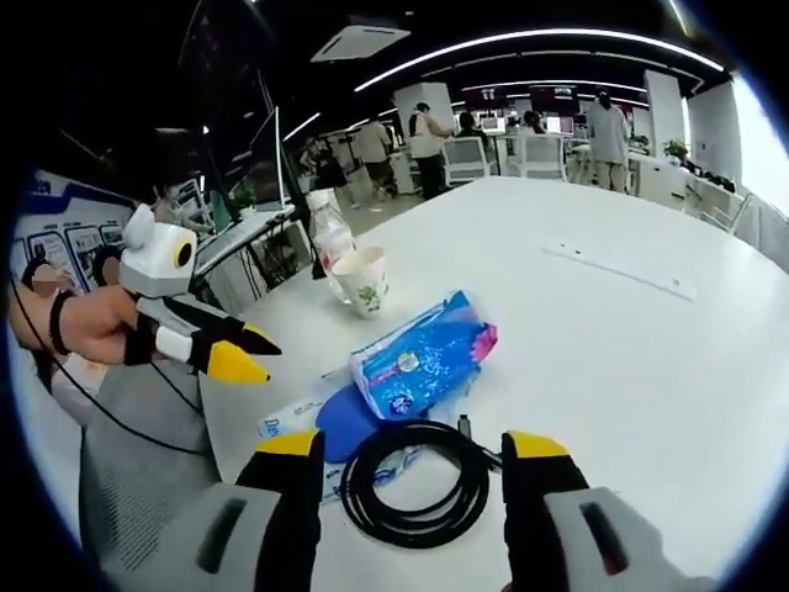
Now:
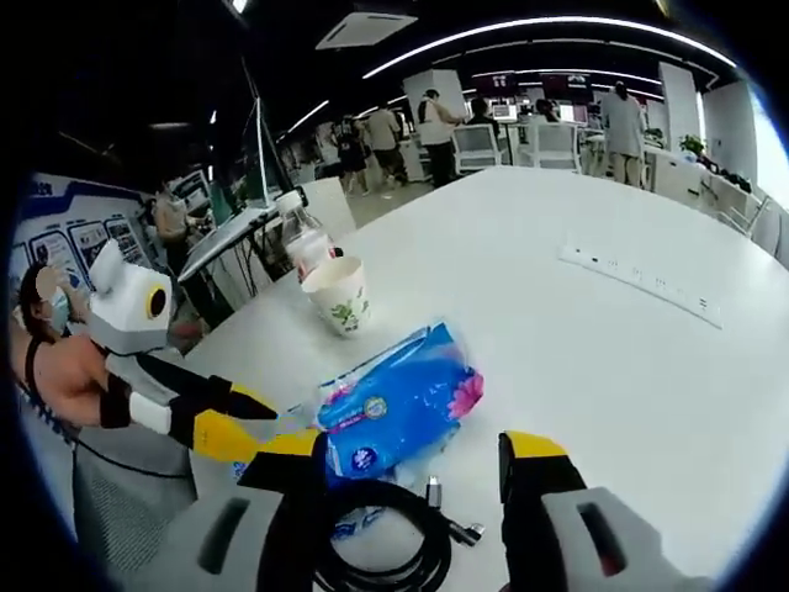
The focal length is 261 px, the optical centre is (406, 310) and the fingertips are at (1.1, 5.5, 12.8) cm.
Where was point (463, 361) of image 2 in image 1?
[479, 320]
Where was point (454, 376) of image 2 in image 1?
[471, 332]
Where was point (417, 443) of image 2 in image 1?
[445, 388]
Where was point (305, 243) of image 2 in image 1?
[332, 236]
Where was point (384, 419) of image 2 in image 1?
[415, 371]
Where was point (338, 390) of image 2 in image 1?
[372, 352]
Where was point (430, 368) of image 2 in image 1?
[452, 327]
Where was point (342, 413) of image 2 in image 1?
[379, 367]
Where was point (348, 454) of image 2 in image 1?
[386, 402]
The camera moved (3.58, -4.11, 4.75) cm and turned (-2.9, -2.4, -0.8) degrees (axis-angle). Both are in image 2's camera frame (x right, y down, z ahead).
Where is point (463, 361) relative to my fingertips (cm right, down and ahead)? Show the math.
In image 1: (479, 320)
Lens distortion: small
Without the rotation = (479, 320) rotated by (2.9, 2.4, 0.8) degrees = (491, 308)
Parallax in y = 308 - 361 = -53 px
Pixels from centre = 308 - 310 = -2 px
Depth = (focal length × move down - pixels from centre × move ahead) / parallax = (261 × (-4.11) - (-2) × 4.75) / (-53) = (-1072.71 - (-9.5)) / (-53) = -1063.21 / (-53) = 20.1 cm
Right of the camera ≈ 4.5 cm
Down from the camera ≈ 4.1 cm
Offset = (right, down, depth) - fingertips = (4.5, 4.1, 20.1) - (1.1, 5.5, 12.8) = (3.4, -1.4, 7.3) cm
Between the fingers? no
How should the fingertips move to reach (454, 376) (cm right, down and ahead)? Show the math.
In image 1: (471, 332)
Lens distortion: small
Without the rotation = (471, 332) rotated by (2.9, 2.4, 0.8) degrees = (482, 320)
Parallax in y = 320 - 376 = -56 px
Pixels from centre = 320 - 310 = 10 px
Depth = (focal length × move down - pixels from centre × move ahead) / parallax = (261 × (-4.11) - 10 × 4.75) / (-56) = (-1072.71 - 47.5) / (-56) = -1120.21 / (-56) = 20.0 cm
Right of the camera ≈ 3.8 cm
Down from the camera ≈ 5.3 cm
Offset = (right, down, depth) - fingertips = (3.8, 5.3, 20.0) - (1.1, 5.5, 12.8) = (2.7, -0.2, 7.2) cm
Between the fingers? no
